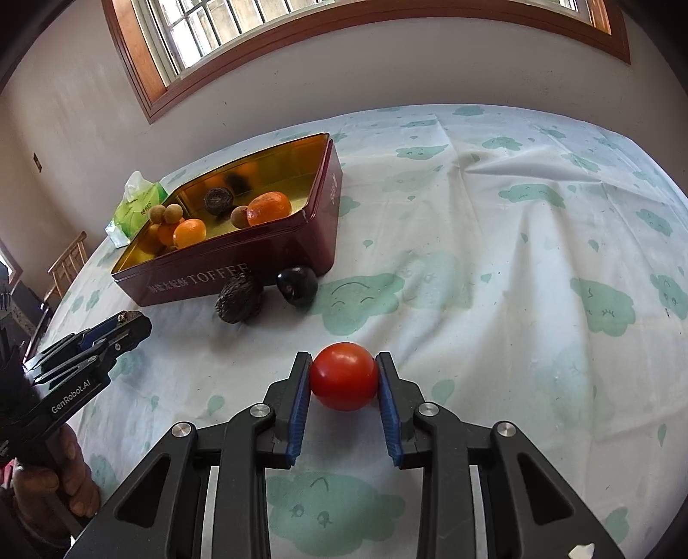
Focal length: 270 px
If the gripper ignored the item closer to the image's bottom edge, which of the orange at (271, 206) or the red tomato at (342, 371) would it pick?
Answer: The orange.
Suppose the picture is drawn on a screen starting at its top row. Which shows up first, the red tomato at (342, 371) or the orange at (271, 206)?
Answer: The orange.
